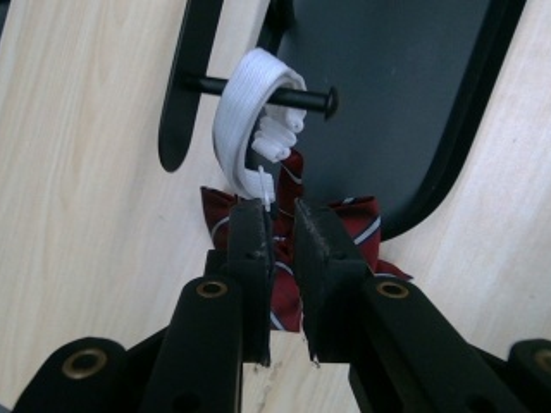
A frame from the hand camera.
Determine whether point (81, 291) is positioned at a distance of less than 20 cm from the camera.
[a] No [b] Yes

a

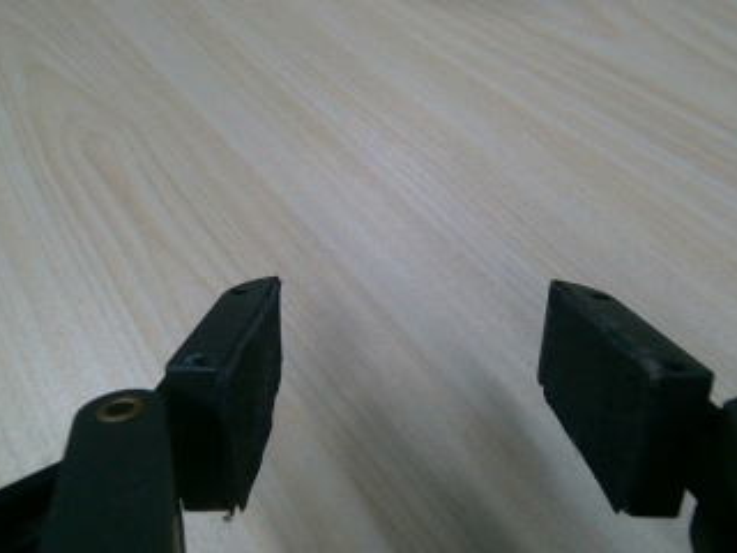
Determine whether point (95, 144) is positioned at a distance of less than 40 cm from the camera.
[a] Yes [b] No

a

